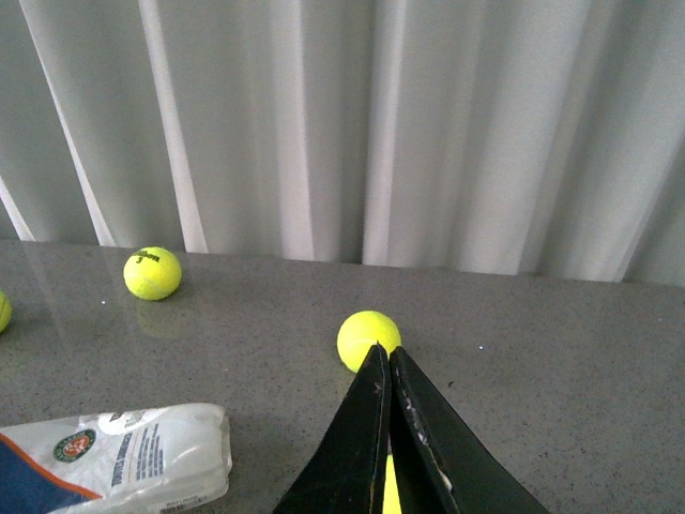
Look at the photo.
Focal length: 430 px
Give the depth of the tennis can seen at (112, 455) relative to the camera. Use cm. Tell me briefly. Depth: 29.5 cm.
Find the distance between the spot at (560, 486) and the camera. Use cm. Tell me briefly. Approximately 35.1 cm.
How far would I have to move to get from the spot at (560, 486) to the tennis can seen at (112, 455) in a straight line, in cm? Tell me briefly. Best guess: 35.0 cm.
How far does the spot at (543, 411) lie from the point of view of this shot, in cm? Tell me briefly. Somewhere near 41.9 cm.
